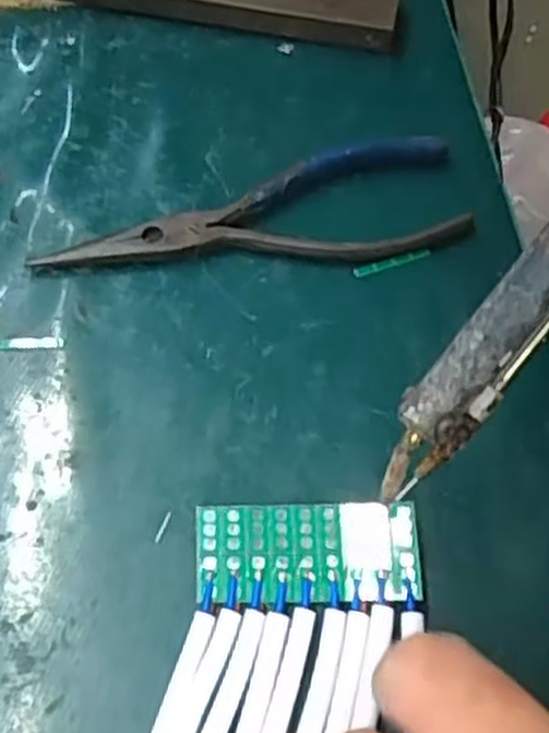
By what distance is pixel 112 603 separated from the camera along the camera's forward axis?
0.247m

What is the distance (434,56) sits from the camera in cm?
34.6

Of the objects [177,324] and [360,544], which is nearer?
[360,544]

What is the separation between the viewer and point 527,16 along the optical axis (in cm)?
139.3

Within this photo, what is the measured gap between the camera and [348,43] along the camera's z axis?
13.52 inches

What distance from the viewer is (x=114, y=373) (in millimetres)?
279

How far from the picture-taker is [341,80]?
13.28 inches

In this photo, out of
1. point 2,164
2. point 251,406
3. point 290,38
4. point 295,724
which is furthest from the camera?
point 290,38

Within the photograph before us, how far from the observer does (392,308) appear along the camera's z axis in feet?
0.966

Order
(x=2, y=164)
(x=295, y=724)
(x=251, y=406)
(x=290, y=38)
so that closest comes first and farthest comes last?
(x=295, y=724), (x=251, y=406), (x=2, y=164), (x=290, y=38)

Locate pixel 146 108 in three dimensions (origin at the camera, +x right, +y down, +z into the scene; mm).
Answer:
(-52, -106, 330)

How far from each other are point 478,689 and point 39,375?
0.167 m

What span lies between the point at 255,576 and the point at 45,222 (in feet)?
0.488

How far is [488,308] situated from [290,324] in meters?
0.093

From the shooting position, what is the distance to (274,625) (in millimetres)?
242

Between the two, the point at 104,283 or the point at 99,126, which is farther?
the point at 99,126

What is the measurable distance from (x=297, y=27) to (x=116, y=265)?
0.137 meters

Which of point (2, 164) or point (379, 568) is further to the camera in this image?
point (2, 164)

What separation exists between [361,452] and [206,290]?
3.05 inches

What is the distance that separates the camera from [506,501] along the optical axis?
0.265 meters

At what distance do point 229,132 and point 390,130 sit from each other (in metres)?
0.063

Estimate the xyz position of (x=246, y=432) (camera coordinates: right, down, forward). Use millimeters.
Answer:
(-9, 21, 271)

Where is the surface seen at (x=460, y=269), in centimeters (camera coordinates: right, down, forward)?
(6.6, -3.5, 29.9)
